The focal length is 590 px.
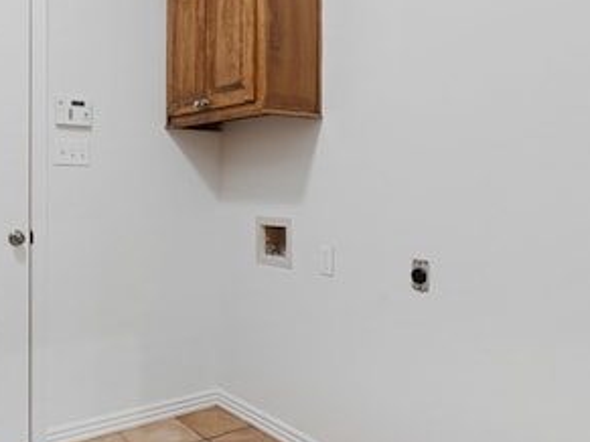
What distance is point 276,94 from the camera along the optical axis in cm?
222

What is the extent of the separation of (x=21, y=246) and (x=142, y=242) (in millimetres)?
560

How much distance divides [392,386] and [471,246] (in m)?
0.62

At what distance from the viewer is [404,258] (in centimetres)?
211

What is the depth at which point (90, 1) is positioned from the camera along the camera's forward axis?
8.15ft

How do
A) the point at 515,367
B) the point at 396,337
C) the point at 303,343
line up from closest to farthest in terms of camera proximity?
1. the point at 515,367
2. the point at 396,337
3. the point at 303,343

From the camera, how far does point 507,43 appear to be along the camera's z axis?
1.77 meters

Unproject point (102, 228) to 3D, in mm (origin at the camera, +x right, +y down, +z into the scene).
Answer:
(-878, 29, 2595)

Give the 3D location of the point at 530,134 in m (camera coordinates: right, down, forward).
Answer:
(0.65, -0.25, 1.73)

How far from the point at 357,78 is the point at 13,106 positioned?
140 centimetres

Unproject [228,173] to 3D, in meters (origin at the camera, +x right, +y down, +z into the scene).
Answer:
(-0.34, -0.24, 2.92)

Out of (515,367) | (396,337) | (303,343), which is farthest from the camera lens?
(303,343)

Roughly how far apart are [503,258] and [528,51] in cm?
60

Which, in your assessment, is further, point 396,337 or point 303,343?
point 303,343

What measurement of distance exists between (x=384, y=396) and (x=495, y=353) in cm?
51

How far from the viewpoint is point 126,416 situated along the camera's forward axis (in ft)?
8.94

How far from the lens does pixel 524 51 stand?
173 cm

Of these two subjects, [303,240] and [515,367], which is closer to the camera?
[515,367]

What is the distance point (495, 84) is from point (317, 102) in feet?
2.46

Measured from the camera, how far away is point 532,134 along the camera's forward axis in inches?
68.1

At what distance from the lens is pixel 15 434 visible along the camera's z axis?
2.41 meters

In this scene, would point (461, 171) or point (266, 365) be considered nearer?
point (461, 171)

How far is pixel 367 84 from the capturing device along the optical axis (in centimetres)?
218
